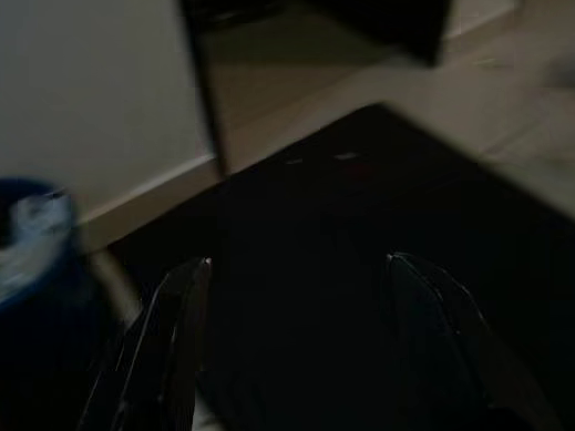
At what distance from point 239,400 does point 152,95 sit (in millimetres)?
617

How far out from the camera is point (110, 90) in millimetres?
859

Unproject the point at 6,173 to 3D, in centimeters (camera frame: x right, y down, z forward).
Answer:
(-53.3, -8.0, 83.0)

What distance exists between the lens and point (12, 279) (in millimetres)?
695

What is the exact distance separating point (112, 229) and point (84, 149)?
213mm

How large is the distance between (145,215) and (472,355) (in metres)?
1.060

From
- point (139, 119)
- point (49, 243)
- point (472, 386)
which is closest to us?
point (472, 386)

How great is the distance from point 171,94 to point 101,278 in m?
0.423

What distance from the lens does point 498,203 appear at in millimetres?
1046

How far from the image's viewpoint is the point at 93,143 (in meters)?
0.900

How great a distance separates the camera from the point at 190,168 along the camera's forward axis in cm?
108.4

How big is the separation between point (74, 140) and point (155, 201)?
0.248 meters

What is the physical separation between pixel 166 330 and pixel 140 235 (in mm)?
1018

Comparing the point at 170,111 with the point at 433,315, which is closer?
the point at 433,315

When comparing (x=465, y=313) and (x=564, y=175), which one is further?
(x=564, y=175)

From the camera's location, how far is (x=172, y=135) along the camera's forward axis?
1.004 metres

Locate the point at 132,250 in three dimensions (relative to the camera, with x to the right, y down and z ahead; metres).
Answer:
(-0.352, 0.081, 1.013)

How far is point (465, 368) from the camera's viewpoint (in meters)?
0.072

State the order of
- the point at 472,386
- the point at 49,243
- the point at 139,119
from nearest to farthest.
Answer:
the point at 472,386 < the point at 49,243 < the point at 139,119

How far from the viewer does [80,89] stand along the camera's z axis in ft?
2.707

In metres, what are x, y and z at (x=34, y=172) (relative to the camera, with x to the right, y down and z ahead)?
(-0.496, -0.085, 0.863)

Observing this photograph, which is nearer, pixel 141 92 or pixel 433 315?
pixel 433 315

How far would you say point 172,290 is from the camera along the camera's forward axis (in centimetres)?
8.9
